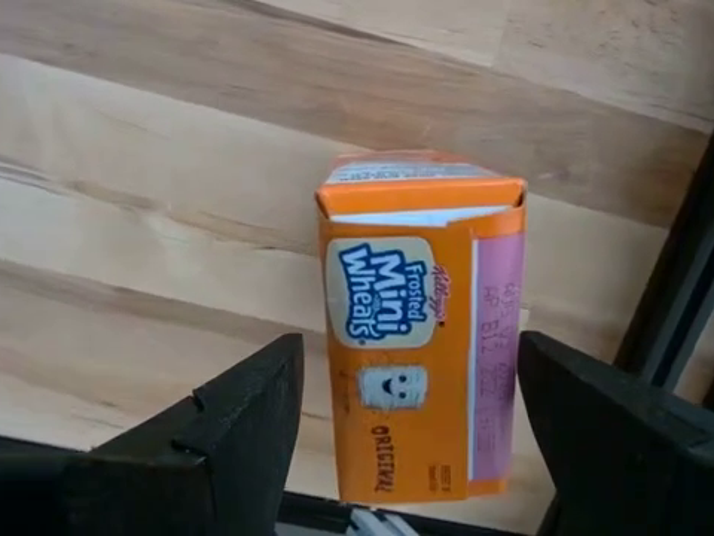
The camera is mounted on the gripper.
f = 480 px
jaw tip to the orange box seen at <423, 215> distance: 3.4 centimeters
